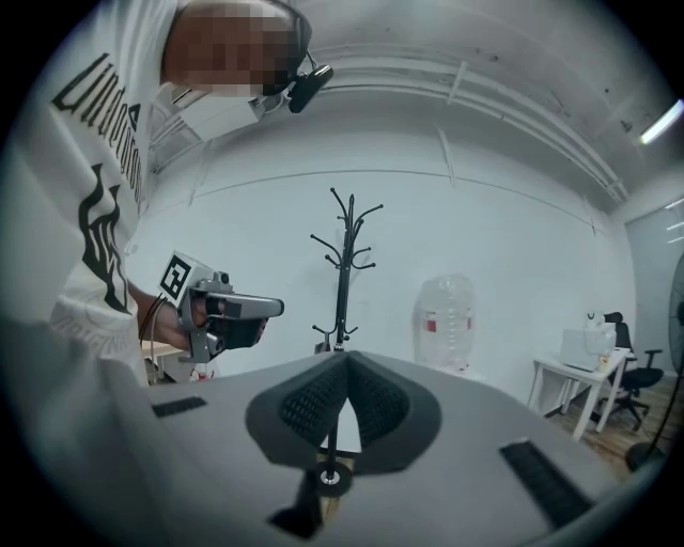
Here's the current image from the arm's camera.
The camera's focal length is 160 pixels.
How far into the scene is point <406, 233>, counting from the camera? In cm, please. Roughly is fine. 101 centimeters
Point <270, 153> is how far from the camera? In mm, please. 1292 millimeters
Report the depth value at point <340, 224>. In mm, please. 1071 millimeters
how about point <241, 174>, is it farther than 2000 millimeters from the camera No
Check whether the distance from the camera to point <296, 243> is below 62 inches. Yes
